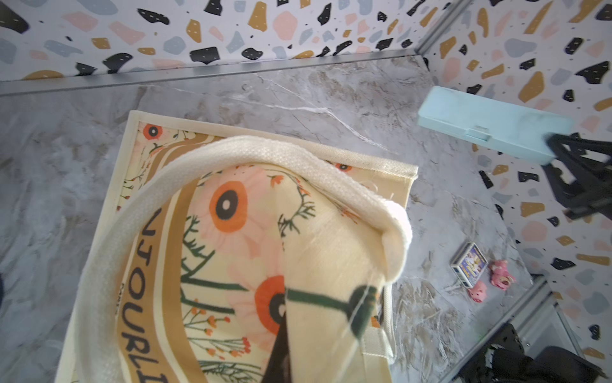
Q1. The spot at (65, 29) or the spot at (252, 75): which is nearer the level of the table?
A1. spot at (252, 75)

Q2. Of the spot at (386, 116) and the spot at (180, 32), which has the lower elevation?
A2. spot at (386, 116)

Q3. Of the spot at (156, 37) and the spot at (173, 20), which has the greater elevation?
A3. spot at (173, 20)

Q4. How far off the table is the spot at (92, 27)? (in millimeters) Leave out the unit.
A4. 62

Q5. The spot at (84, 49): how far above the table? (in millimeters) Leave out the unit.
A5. 30

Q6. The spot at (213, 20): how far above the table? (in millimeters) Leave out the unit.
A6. 71

